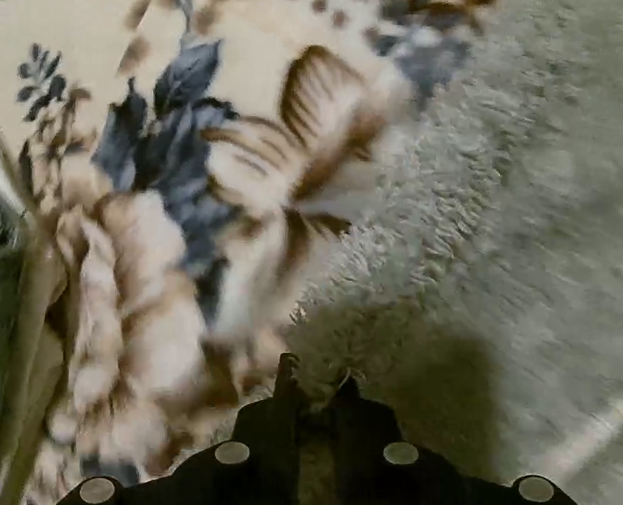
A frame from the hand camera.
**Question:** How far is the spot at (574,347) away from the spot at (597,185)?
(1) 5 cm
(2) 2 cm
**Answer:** 1

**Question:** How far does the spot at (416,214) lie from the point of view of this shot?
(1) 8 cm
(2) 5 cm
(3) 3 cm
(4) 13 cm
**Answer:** 4

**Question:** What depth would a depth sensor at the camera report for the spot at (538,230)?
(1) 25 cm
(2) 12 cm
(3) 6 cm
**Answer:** 2

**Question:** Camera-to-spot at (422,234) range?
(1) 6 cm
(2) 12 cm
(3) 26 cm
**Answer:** 2

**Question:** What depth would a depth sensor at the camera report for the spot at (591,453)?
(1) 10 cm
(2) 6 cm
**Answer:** 1

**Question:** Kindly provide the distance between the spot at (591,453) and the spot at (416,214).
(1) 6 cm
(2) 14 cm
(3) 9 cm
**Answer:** 3

